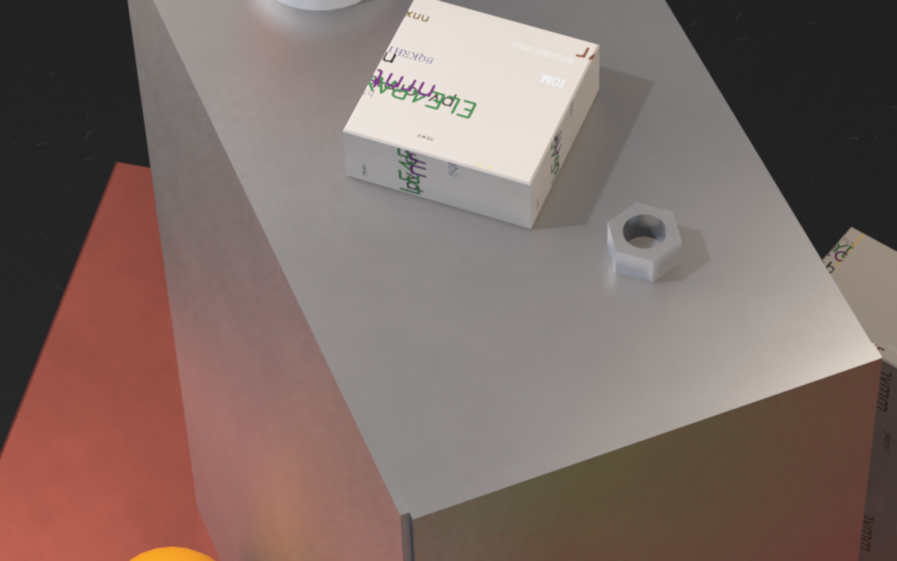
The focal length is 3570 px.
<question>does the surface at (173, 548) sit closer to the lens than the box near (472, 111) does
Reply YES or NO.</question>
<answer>NO</answer>
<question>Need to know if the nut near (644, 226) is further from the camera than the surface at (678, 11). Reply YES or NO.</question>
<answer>NO</answer>
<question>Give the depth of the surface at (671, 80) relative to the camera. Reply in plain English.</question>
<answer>From where the picture was taken, the surface at (671, 80) is about 1.43 metres away.</answer>
